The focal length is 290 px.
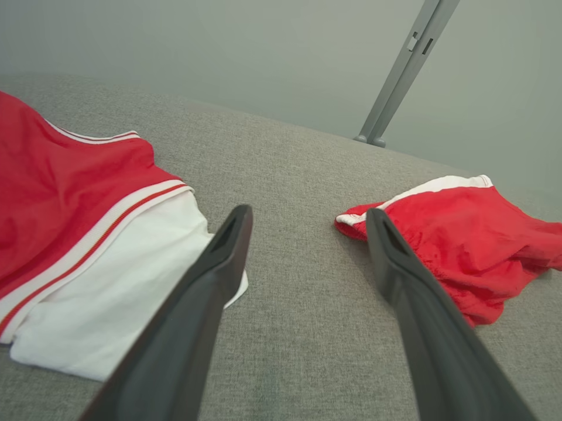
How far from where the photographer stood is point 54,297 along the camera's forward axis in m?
0.14

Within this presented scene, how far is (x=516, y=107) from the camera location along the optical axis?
67.4cm

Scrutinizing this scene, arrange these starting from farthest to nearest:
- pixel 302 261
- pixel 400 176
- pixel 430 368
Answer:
pixel 400 176 > pixel 302 261 > pixel 430 368

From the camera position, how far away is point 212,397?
0.15 metres

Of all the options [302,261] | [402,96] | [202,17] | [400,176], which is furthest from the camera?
[402,96]

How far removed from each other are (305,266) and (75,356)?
0.456 ft

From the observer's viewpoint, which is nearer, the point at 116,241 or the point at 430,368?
the point at 430,368

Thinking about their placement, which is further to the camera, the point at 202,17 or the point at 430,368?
the point at 202,17

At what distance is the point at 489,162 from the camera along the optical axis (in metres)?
0.80

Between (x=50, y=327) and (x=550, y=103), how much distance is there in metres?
1.02

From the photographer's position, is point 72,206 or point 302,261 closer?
point 72,206

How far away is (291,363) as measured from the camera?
6.52 inches

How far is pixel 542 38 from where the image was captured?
0.56m

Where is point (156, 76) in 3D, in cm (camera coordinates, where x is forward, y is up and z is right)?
(53.7, 25.2, -23.4)

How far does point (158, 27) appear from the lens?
0.48 meters

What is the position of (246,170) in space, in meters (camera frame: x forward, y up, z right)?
(0.271, 0.038, -0.032)

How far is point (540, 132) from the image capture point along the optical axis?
2.371 ft

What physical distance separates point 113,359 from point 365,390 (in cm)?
13.7

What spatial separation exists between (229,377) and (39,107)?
28.4 cm

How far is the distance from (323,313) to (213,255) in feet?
0.42

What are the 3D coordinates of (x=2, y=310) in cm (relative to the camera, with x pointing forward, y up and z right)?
(13.3, -4.6, -12.8)

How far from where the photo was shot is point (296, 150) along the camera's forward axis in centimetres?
32.2

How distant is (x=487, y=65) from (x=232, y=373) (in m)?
0.80
